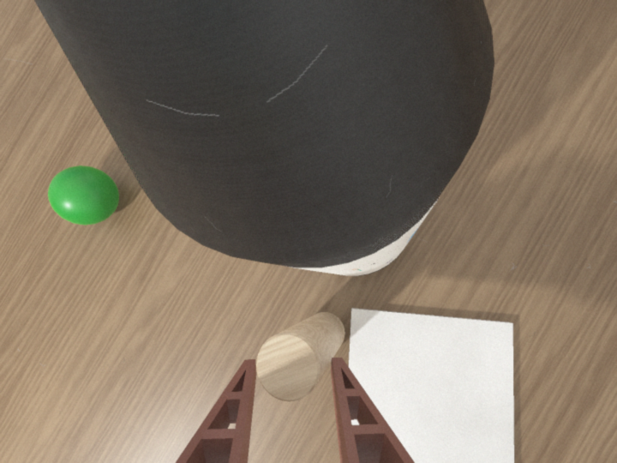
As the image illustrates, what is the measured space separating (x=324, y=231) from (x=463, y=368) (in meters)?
0.17

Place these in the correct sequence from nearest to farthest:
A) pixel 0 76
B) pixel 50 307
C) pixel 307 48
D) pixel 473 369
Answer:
pixel 307 48 < pixel 473 369 < pixel 50 307 < pixel 0 76

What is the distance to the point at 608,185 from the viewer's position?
179 mm

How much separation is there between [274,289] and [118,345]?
11.7 centimetres

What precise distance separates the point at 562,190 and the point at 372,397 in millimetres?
154

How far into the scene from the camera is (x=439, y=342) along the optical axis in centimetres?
18.1

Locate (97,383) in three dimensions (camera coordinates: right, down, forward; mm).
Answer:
(-143, 103, 227)

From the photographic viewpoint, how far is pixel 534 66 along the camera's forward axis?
7.70 inches

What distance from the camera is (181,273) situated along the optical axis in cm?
22.5

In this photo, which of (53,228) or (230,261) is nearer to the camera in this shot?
(230,261)

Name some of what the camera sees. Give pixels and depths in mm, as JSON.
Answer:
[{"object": "tile", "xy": [439, 382], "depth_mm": 178}, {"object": "ball", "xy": [83, 195], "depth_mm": 209}, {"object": "bottle", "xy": [287, 115], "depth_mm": 32}, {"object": "cylinder", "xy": [299, 356], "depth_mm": 119}]

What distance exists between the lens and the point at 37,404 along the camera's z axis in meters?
0.23

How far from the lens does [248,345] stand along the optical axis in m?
0.21

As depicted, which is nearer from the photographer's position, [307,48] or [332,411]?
[307,48]

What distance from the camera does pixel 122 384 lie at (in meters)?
0.22

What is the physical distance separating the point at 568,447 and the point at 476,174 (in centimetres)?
14.7

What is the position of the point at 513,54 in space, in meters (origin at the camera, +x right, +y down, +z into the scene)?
(0.122, -0.105, 0.199)

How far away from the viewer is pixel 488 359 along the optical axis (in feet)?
0.57
